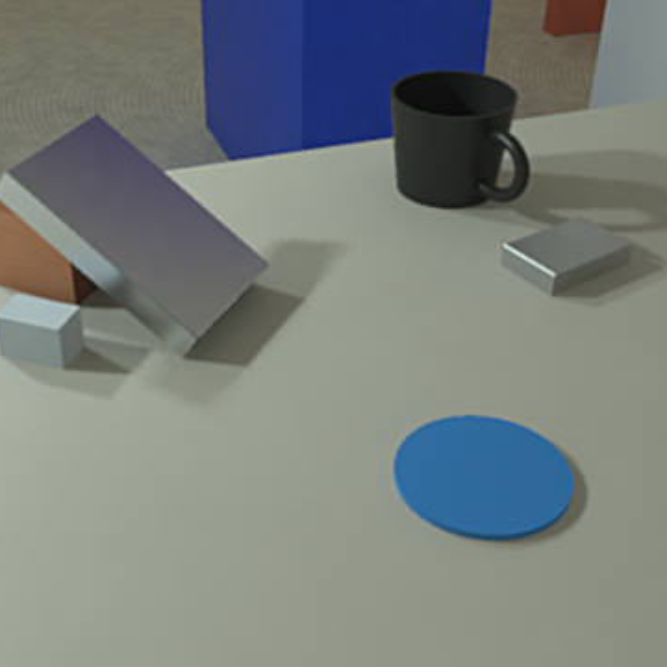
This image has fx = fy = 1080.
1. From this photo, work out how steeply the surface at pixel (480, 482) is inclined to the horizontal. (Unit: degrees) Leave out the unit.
0
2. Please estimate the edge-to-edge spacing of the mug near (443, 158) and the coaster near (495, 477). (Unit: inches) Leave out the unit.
8.1
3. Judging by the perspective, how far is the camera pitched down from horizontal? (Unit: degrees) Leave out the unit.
35
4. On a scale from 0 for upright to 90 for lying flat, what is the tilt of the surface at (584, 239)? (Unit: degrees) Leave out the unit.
90
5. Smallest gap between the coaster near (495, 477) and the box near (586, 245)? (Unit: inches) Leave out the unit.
5.2
